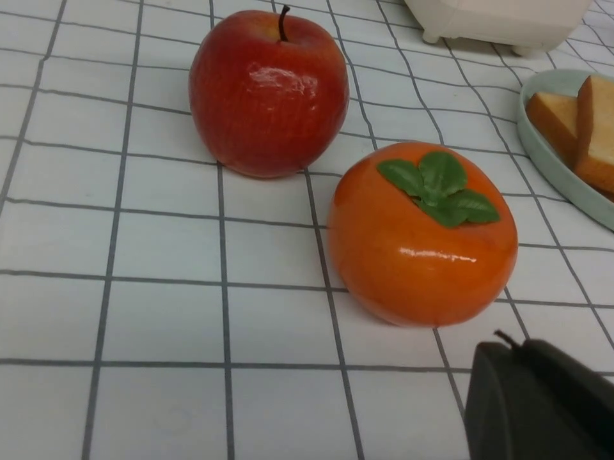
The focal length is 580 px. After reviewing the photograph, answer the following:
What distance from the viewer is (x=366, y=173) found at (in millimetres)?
224

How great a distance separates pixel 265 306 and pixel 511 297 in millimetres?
126

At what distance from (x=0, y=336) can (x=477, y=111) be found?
33.0 cm

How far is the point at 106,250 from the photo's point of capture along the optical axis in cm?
23.5

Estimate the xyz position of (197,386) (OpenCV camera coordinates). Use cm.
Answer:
(-3.9, 5.6, 20.5)

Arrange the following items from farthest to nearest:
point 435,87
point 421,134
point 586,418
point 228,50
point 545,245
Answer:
1. point 435,87
2. point 421,134
3. point 545,245
4. point 228,50
5. point 586,418

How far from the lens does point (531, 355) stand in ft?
0.35

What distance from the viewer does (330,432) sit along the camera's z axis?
207 mm

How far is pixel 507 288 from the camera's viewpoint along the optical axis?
0.949 ft

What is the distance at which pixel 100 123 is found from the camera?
290 millimetres

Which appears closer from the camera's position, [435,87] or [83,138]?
[83,138]

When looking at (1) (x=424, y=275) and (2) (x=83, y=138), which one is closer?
(1) (x=424, y=275)

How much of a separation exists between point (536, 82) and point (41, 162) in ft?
1.14

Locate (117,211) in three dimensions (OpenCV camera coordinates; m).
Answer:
(-0.083, -0.008, 0.252)

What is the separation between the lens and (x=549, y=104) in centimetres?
40.8

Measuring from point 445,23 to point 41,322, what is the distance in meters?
0.35

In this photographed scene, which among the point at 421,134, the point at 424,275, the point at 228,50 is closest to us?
the point at 424,275

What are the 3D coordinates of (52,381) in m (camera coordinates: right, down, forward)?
(-0.086, 0.051, 0.192)

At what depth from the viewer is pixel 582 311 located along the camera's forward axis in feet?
0.96

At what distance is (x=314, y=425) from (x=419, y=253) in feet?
0.24

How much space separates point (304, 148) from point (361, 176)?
0.05 meters

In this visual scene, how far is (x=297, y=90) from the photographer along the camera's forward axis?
246mm

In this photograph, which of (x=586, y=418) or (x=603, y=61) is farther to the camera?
(x=603, y=61)
